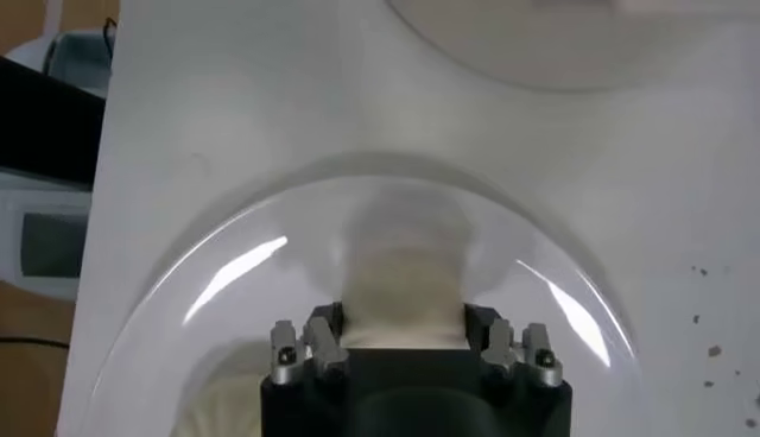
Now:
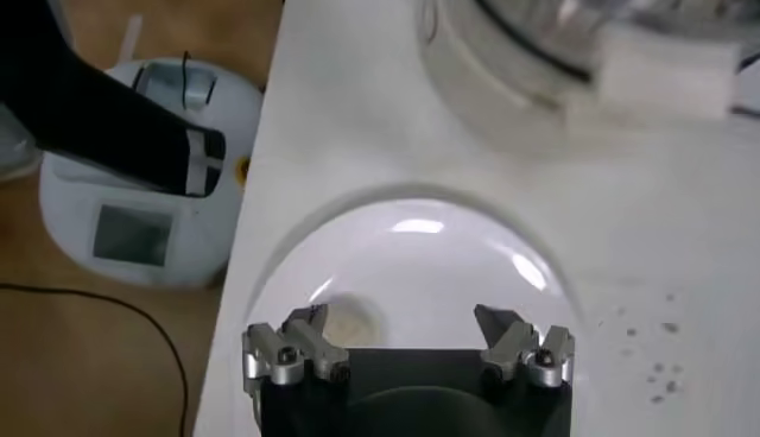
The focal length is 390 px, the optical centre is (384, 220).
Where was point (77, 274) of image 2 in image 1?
[26, 293]
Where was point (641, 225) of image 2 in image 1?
[717, 181]
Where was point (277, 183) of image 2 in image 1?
[144, 171]
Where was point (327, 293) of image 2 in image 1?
[230, 340]
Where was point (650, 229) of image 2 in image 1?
[731, 187]
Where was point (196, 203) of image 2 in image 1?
hidden
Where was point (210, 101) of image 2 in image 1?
hidden
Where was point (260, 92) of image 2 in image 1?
hidden
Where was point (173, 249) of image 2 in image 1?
hidden
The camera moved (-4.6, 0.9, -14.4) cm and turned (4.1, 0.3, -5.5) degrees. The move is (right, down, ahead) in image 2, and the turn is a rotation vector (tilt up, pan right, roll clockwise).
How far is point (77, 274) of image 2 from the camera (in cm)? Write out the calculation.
Match in image 1: (26, 293)
Lens distortion: small
Without the rotation = (26, 293) rotated by (-4.1, -0.3, 5.5) degrees = (11, 287)
Disparity in x = 11 - 77 = -66 px
Pixels from centre = 11 - 384 = -373 px
Depth = (focal length · move right - pixels from centre · move ahead) / disparity = (390 · (-4.6) - (-373) · (-14.4)) / (-66) = (-1794 - 5371.2) / (-66) = -7165.2 / (-66) = 108.6 cm
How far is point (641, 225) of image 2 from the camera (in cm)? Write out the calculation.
Match in image 1: (717, 181)
Lens distortion: small
Without the rotation = (717, 181) rotated by (-4.1, -0.3, 5.5) degrees = (714, 241)
Disparity in x = 714 - 641 = 73 px
Pixels from centre = 714 - 384 = 330 px
Depth = (focal length · move right - pixels from centre · move ahead) / disparity = (390 · (-4.6) - 330 · (-14.4)) / 73 = (-1794 - (-4752)) / 73 = 2958 / 73 = 40.5 cm
